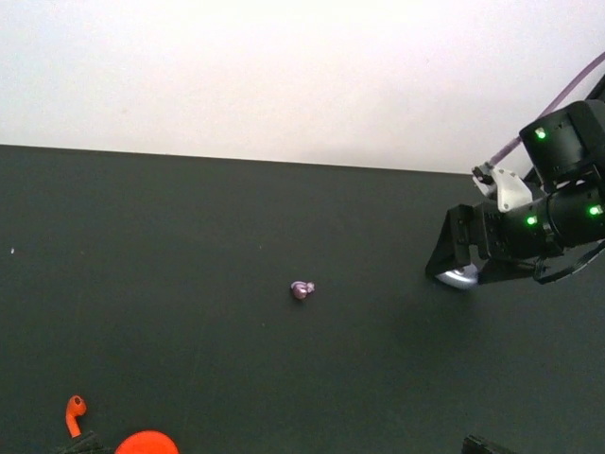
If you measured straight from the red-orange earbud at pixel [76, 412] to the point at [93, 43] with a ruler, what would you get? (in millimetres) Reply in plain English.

In the real scene, the red-orange earbud at pixel [76, 412] and the point at [93, 43] are separated by 423 mm, point to point.

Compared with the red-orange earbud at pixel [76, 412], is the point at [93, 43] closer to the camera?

No.

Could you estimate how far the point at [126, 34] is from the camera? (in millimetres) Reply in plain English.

The camera is separated from the point at [126, 34] by 498 mm.

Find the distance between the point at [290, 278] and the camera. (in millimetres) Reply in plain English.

The point at [290, 278] sits 488 mm from the camera.

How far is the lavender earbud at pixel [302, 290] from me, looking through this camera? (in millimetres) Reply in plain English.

From the viewpoint of this photo, the lavender earbud at pixel [302, 290] is 464 mm away.

